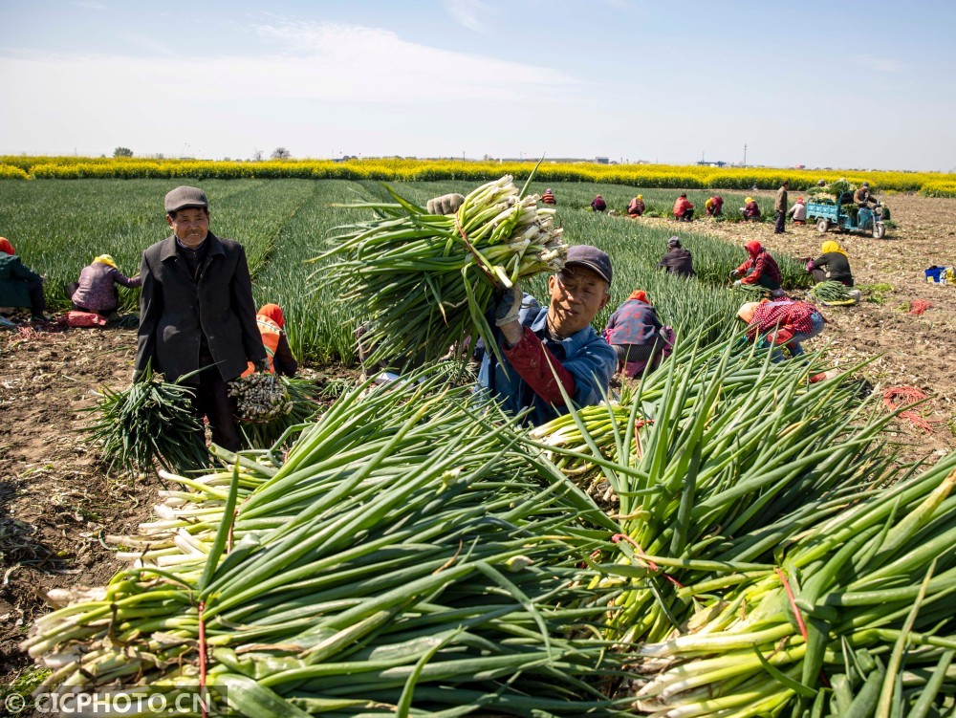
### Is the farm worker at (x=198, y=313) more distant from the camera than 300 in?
no

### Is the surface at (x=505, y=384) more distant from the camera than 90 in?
yes

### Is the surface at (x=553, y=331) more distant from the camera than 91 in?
yes

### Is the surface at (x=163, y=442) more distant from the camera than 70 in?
yes

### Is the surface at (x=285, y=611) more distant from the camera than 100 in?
no

